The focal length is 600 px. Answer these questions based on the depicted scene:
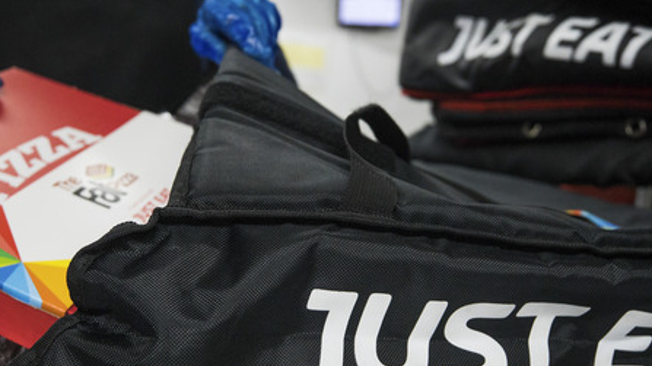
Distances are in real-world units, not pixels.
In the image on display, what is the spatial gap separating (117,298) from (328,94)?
2.57 m

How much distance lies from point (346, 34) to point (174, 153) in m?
2.40

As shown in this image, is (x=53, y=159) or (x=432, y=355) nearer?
(x=432, y=355)

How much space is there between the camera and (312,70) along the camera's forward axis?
2.78 meters

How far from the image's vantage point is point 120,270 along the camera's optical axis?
0.99ft

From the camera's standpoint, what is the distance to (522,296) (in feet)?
1.20

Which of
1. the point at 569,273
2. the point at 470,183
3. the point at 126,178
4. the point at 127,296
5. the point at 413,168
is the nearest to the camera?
the point at 127,296

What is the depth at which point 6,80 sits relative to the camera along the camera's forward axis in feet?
1.78

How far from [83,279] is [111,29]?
683mm

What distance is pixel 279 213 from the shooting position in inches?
12.9

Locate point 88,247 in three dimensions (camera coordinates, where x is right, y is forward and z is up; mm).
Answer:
(-119, 297, -32)

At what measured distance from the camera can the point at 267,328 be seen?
0.33 meters

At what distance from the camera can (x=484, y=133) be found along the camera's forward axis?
85cm

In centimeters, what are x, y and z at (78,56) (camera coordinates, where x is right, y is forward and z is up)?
(-36, 85, 19)

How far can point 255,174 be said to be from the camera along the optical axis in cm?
35

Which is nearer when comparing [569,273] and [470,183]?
[569,273]

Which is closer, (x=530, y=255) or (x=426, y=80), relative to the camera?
(x=530, y=255)

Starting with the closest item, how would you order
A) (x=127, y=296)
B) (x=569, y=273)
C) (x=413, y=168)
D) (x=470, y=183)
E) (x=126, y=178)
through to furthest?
(x=127, y=296) → (x=569, y=273) → (x=126, y=178) → (x=413, y=168) → (x=470, y=183)

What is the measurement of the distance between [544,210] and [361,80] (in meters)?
2.46

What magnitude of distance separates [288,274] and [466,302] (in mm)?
105

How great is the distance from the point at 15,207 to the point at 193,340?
16 centimetres

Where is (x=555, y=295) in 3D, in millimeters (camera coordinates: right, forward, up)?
(134, 371, -65)

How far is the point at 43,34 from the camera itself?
85 cm
